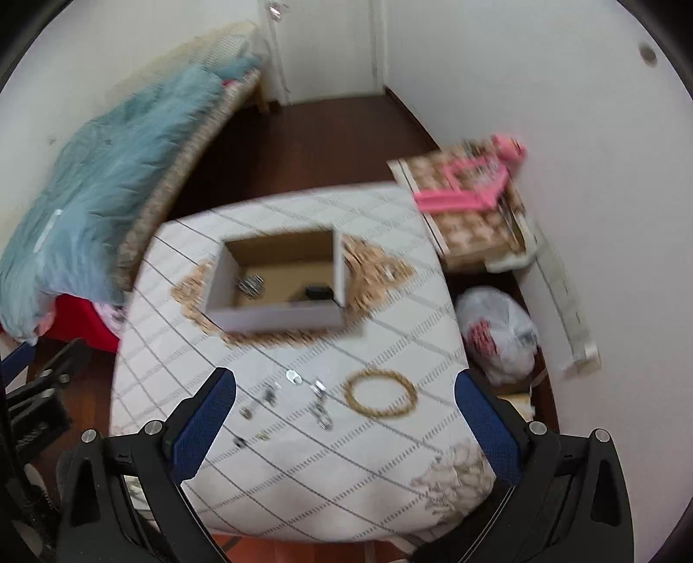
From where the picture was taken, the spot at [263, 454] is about 27.5 centimeters away.
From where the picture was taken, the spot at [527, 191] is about 61.2 centimeters away.
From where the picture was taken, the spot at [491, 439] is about 7.2 centimeters away.
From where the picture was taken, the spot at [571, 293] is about 49.7 centimeters away.
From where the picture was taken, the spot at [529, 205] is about 62.4 centimeters away.
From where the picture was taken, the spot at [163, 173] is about 63.0 centimeters away.
